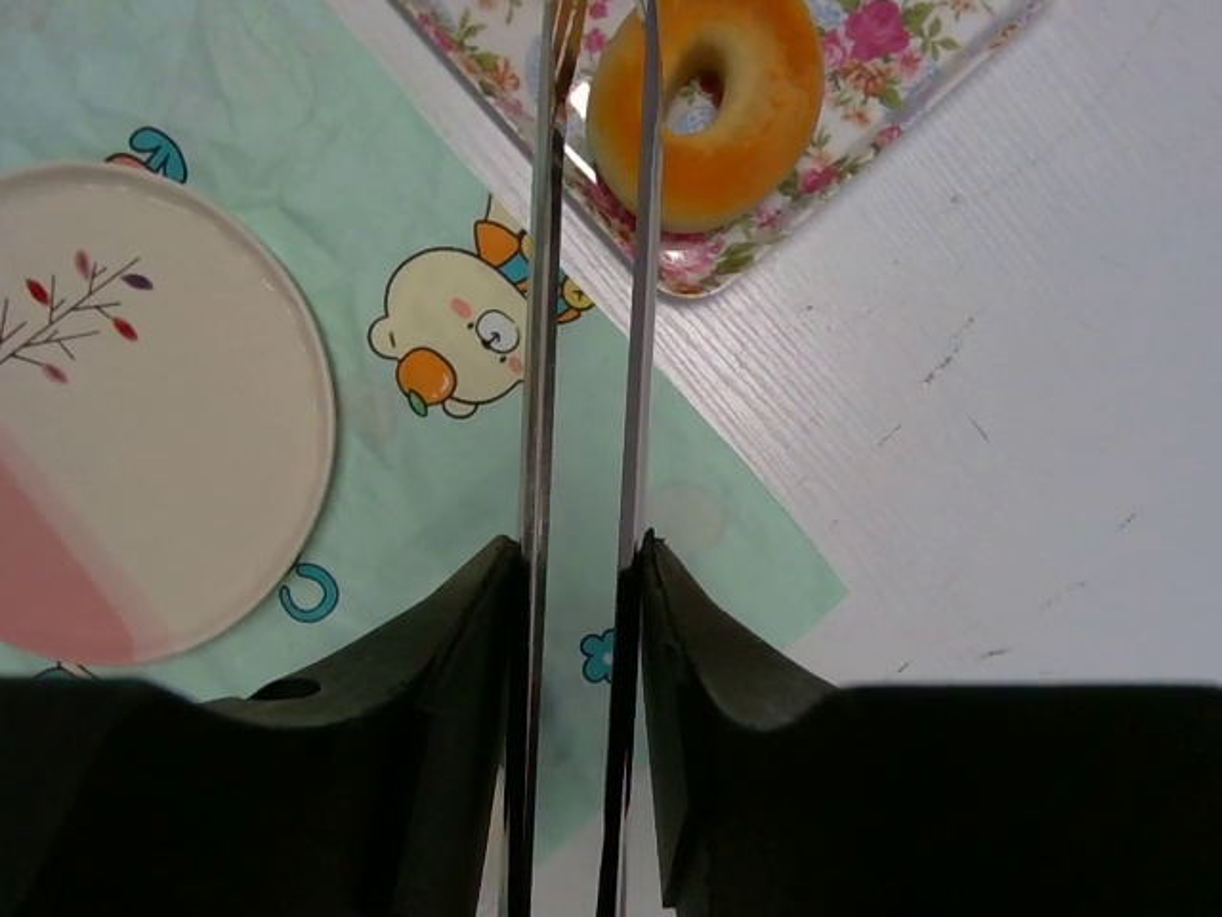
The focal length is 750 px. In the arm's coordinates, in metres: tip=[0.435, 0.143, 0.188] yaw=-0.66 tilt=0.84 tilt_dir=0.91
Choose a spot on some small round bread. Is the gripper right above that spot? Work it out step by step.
Small round bread: at (757, 42)
Going straight down, the gripper lands at: (598, 487)
Offset right in the image ≈ 0.058 m
Offset up in the image ≈ 0.164 m
Image right, in the arm's axes = (cos(yaw), sin(yaw)) = (cos(-0.66), sin(-0.66)) = (0.790, -0.613)
Image up, in the arm's axes = (-sin(yaw), cos(yaw)) = (0.613, 0.790)
Move = offset right * image right + offset up * image up = 0.058 * (0.790, -0.613) + 0.164 * (0.613, 0.790) = (0.146, 0.094) m
Target = tip + move = (0.435, 0.143) + (0.146, 0.094) = (0.581, 0.237) m
Length of the move = sqrt(0.146^2 + 0.094^2) = 0.174 m
Lined up (within 0.02 m)? 0.174 >= 0.02, so no
